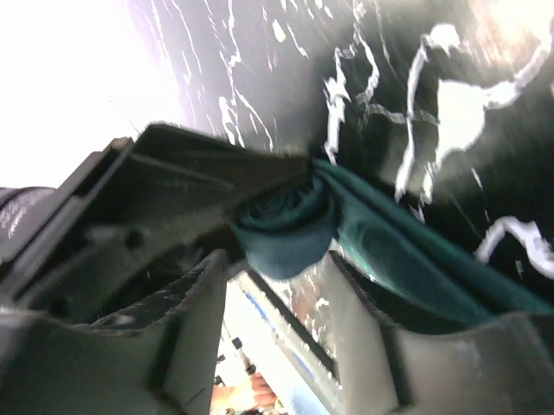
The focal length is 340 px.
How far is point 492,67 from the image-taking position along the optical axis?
77 mm

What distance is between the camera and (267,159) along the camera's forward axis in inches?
5.96

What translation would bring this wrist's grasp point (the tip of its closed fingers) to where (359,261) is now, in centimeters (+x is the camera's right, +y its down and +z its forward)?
(3.8, 0.4, 0.6)

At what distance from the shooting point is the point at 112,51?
42.7 cm

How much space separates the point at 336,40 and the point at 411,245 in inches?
3.02

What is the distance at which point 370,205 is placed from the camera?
136 millimetres

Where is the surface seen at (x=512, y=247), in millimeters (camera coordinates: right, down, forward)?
(66, 10, 96)

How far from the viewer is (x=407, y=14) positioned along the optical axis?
0.088 meters

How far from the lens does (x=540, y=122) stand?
0.075 m

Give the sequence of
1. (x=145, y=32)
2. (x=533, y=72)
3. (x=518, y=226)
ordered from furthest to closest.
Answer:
(x=145, y=32)
(x=518, y=226)
(x=533, y=72)

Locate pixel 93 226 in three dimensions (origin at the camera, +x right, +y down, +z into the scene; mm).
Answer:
(-69, 6, 125)

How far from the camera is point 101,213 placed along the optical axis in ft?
0.431

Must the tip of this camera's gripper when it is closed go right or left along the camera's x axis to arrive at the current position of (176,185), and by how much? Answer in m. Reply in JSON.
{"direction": "left", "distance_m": 0.043}

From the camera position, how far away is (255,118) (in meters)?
0.188

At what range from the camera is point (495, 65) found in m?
0.076

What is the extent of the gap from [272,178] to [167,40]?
166mm

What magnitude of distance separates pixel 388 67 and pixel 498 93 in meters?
0.033

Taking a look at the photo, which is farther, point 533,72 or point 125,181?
point 125,181

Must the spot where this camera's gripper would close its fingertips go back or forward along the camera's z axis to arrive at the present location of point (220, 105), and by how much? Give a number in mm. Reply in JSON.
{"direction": "forward", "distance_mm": 72}

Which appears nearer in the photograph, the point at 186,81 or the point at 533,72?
the point at 533,72

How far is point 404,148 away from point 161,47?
0.227 meters

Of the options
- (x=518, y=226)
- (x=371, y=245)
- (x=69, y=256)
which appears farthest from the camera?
(x=371, y=245)

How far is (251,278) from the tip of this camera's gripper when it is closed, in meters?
0.265

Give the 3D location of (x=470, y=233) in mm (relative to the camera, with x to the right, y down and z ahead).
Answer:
(60, 7, 106)

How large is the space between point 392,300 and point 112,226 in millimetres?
99
